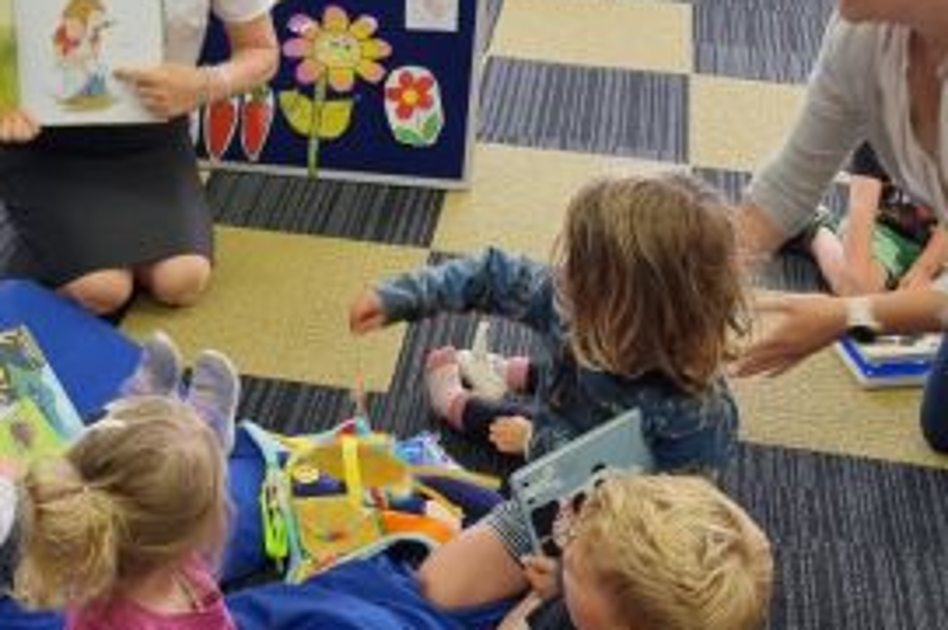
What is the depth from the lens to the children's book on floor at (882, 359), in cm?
260.5
